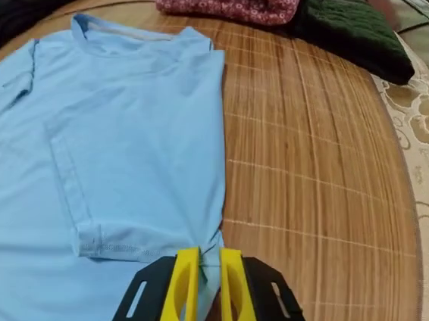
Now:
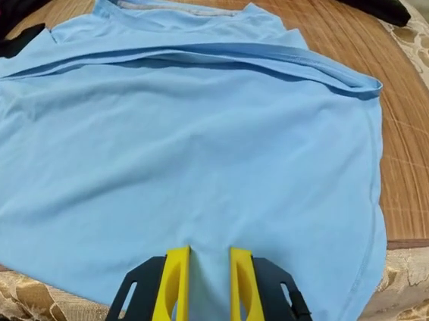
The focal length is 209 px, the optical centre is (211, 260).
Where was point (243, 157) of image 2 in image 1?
[66, 297]
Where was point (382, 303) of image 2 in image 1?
out of view
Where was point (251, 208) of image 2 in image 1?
out of view
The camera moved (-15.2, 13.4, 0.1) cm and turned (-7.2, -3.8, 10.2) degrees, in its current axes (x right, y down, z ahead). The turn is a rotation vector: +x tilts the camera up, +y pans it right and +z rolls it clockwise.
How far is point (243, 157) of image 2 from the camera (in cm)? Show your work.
Match in image 1: (66, 297)
Lens distortion: too large to triangulate
Depth by eye ≈ 18.4 cm
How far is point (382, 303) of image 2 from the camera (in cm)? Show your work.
Match in image 1: out of view, so can't triangulate
Depth by eye ≈ 21.3 cm
